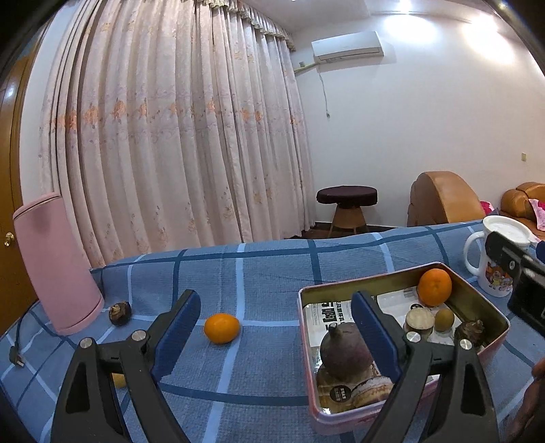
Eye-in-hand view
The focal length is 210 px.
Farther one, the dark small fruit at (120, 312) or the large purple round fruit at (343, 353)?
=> dark small fruit
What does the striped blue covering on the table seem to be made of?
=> Woven cloth
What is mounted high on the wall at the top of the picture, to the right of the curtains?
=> It is a white air conditioning unit.
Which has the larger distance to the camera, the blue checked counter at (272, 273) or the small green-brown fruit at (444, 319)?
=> blue checked counter
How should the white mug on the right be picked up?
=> Grip its handle and keep it upright.
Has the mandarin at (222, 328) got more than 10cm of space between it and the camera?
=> Yes.
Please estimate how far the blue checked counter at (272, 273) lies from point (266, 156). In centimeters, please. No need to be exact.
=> 167
